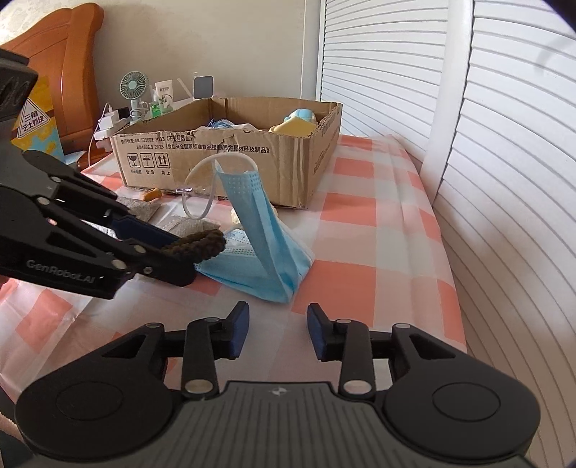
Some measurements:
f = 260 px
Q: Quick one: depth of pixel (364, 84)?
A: Around 575 millimeters.
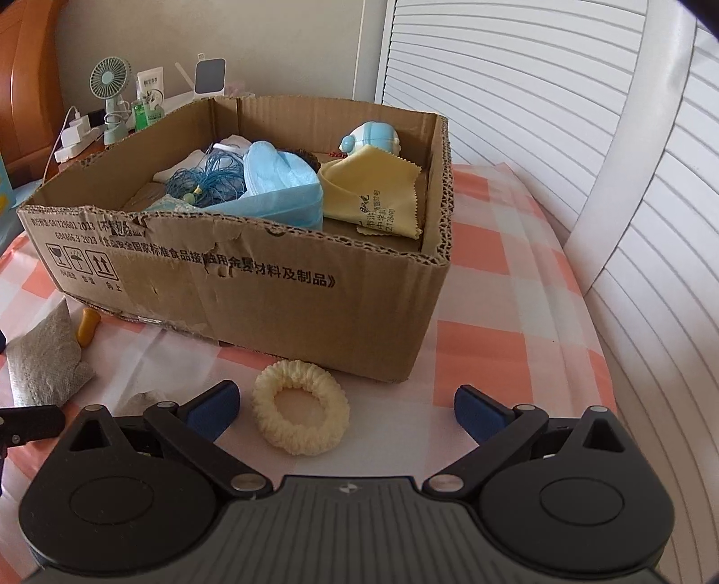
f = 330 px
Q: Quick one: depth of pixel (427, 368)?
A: Around 167 millimeters.
